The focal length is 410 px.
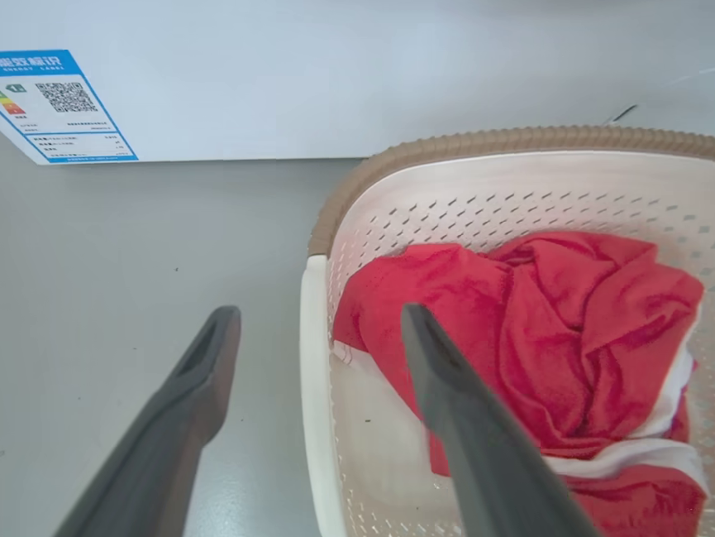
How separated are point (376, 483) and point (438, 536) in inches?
1.93

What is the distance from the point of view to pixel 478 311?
26.9 cm

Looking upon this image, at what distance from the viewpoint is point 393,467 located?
0.960ft

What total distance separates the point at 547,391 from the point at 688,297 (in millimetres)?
95

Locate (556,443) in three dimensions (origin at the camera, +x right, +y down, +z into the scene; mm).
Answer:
(115, 102, 246)

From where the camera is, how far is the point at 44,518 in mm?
270

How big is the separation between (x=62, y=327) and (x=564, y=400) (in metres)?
0.369

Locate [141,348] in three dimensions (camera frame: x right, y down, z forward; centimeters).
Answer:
(-17.3, 6.5, 31.4)

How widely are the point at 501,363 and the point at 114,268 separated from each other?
0.305 meters

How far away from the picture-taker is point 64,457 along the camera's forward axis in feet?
0.929

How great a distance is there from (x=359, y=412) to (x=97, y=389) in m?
0.204

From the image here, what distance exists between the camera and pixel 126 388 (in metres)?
0.303

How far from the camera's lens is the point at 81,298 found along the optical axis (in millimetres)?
319

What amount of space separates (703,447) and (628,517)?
10.0 centimetres

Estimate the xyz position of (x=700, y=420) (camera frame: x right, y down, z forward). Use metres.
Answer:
(0.233, 0.104, 0.288)

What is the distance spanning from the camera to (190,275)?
1.079ft

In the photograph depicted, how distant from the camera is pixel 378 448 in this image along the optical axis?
295 mm

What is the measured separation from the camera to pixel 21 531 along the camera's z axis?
26.6cm
